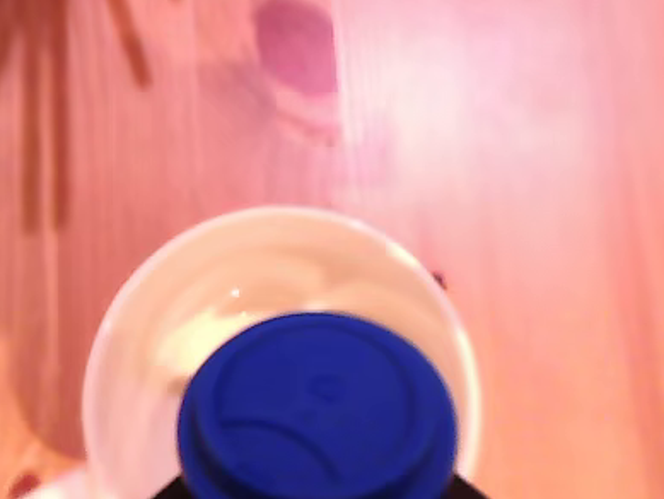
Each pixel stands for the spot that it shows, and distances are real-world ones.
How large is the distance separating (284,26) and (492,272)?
4.22 inches

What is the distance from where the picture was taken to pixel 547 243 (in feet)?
0.833

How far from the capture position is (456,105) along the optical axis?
262 millimetres

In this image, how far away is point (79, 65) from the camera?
253mm

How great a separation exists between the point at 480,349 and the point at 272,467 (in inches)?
6.56

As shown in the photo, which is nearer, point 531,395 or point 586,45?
point 531,395

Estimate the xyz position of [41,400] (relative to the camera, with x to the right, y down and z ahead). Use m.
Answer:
(-0.088, 0.046, 0.228)

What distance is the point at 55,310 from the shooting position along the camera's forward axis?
23.4 centimetres

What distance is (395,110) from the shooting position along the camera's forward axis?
0.260 m

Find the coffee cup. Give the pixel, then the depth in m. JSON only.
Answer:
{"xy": [127, 371], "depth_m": 0.165}

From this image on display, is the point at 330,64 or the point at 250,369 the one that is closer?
the point at 250,369

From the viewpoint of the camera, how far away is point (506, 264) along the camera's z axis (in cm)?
25.1

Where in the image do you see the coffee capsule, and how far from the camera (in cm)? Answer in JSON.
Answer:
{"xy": [320, 431], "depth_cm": 9.0}

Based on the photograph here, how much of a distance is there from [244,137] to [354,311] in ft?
0.303

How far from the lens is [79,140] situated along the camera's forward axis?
0.248 meters

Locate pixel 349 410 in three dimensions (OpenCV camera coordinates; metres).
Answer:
(0.002, 0.020, 0.093)

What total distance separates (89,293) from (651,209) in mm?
182

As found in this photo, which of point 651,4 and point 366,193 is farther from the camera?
point 651,4

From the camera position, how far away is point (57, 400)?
0.228m
